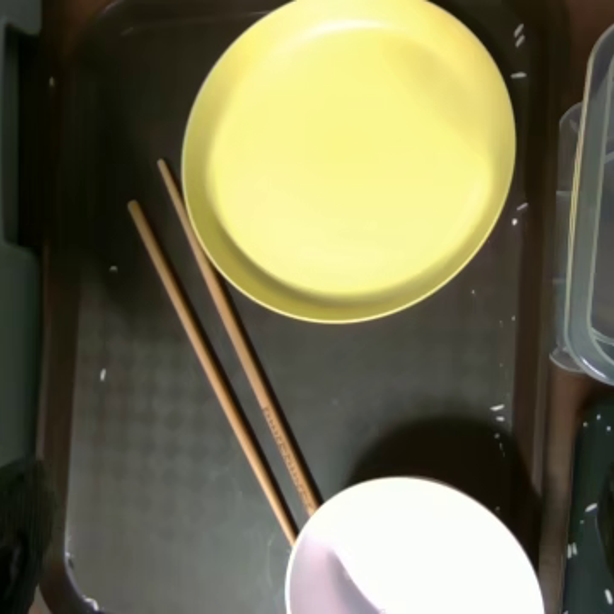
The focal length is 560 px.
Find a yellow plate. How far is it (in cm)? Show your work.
Pixel: (348, 139)
Edges: (183, 161), (512, 161)
Apparent size = 512 - 183 = 329 px
Real size ≈ 18.5 cm
Depth = focal length · real size / apparent size = 560 · 18.5 / 329 = 31.5 cm
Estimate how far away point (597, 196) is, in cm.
19.9
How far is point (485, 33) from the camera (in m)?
0.303
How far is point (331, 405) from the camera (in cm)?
31.5
